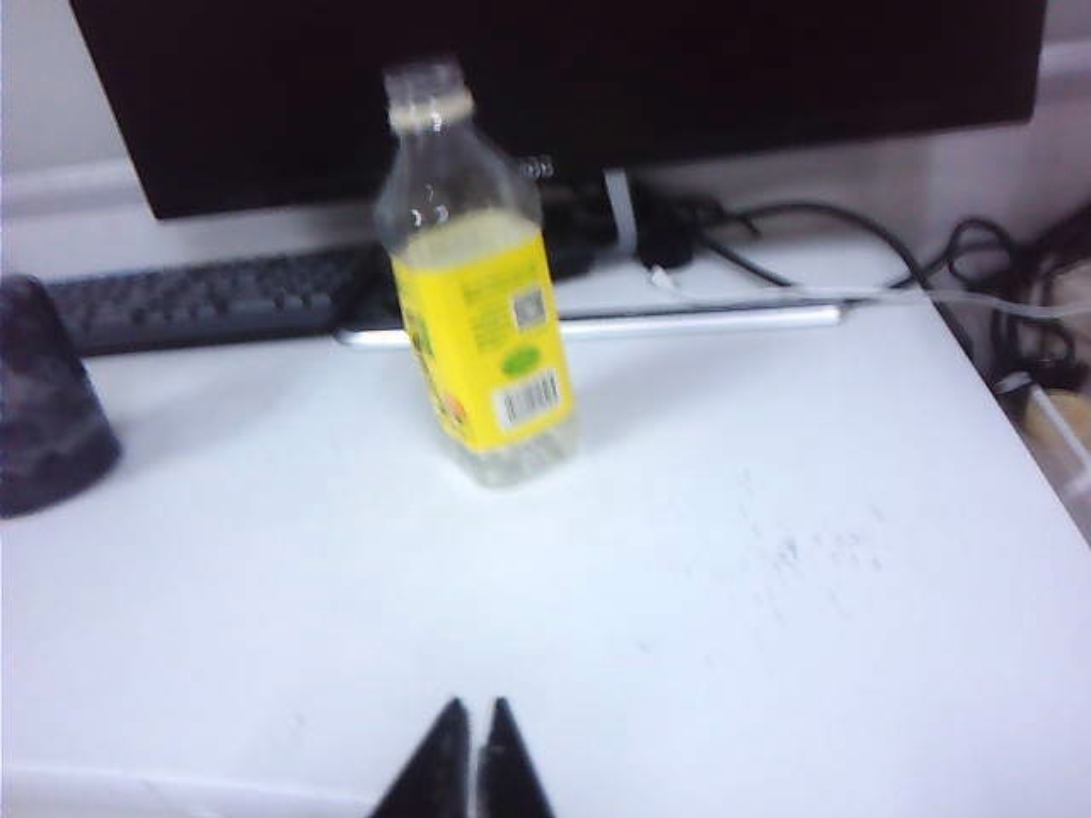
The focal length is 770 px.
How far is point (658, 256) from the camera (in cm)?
53.7
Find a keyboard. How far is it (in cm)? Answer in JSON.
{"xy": [270, 297], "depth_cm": 52.3}
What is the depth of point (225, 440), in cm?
41.4
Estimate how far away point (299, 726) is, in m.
0.245
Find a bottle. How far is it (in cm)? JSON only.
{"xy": [456, 208], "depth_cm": 28.7}
